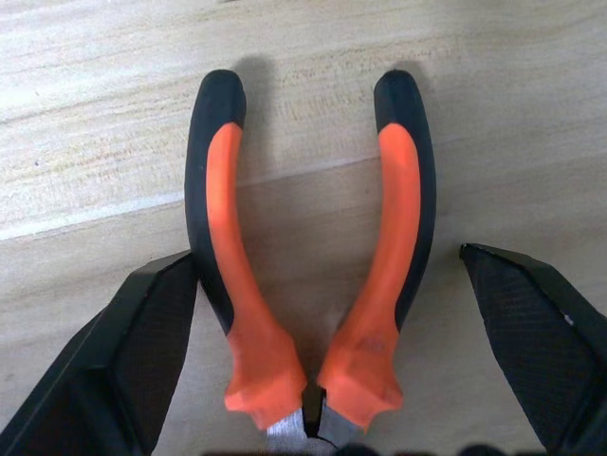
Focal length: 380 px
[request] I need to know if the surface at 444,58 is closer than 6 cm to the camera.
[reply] no
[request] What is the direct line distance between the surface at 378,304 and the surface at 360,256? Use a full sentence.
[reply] Measured point to point, the surface at 378,304 and the surface at 360,256 are 2.0 cm apart.
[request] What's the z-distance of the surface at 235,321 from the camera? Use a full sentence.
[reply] The surface at 235,321 is at a depth of 8.8 cm.
